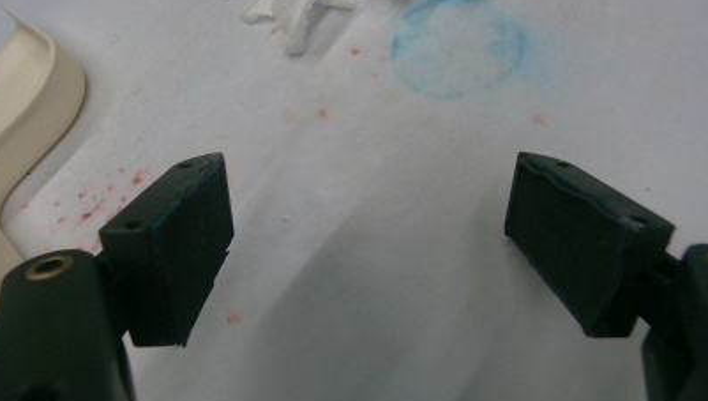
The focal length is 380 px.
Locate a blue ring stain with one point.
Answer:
[459,45]

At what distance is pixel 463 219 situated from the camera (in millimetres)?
110

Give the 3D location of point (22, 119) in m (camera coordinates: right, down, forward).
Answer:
(-0.134, -0.033, 0.152)

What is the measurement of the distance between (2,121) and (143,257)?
0.599 feet

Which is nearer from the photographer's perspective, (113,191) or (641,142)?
(641,142)

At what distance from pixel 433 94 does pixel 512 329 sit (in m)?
0.08

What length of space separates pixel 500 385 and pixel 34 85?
9.49 inches

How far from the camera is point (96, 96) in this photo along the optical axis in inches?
6.99

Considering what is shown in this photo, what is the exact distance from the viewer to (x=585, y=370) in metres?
0.09

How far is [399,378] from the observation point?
98 millimetres

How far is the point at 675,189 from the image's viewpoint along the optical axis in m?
0.10

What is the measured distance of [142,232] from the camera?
0.07m

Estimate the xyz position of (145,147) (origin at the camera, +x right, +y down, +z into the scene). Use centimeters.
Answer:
(-8.5, -2.2, 15.5)

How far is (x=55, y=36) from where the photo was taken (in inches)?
8.24

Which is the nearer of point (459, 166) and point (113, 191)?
point (459, 166)

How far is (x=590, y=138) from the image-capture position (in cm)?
11.1

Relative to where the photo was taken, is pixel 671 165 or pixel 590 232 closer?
pixel 590 232
